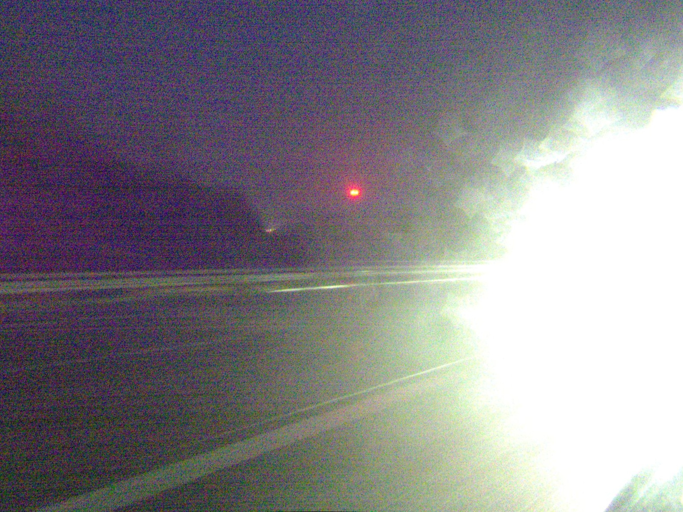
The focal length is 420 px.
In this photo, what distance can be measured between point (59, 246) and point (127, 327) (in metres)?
11.4

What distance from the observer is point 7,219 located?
15.6 metres

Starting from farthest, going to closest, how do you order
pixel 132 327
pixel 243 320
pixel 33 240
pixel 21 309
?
1. pixel 33 240
2. pixel 21 309
3. pixel 243 320
4. pixel 132 327

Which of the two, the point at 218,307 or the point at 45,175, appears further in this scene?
the point at 45,175

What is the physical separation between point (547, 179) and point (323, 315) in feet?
27.5

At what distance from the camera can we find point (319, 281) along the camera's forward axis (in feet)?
66.0

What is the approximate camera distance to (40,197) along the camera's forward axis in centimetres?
1841

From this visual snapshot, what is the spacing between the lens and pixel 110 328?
26.4 ft

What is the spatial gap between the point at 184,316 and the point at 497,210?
1628 inches

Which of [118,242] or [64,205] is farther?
[118,242]

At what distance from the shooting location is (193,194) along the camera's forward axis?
79.2 ft

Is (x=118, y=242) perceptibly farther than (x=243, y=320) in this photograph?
Yes

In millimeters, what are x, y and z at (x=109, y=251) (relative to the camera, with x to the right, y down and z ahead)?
(-9817, -159, 17395)

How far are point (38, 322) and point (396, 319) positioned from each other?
7726 millimetres

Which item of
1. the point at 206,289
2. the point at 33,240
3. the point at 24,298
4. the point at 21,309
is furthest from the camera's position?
the point at 33,240

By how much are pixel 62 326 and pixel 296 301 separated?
6500 mm

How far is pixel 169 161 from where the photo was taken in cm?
2025

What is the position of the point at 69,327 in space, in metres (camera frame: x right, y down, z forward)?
(-5.25, 1.34, 7.90)

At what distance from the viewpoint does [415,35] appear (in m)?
1.05

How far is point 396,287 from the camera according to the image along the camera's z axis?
19595 mm

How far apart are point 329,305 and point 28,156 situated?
53.5 ft

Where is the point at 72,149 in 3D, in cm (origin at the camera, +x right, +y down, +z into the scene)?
(-1077, -411, 1632)

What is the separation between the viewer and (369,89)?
1034mm
